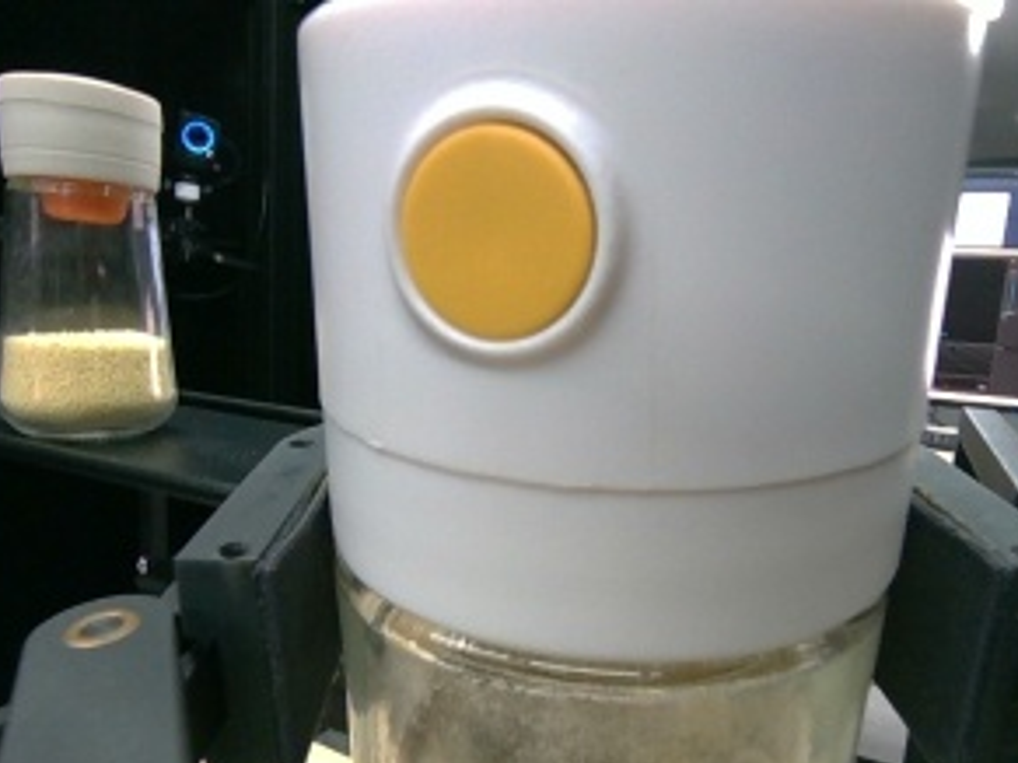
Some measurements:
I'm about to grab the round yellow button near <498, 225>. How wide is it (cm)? 1.4 cm
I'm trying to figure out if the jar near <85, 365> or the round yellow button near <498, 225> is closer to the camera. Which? The round yellow button
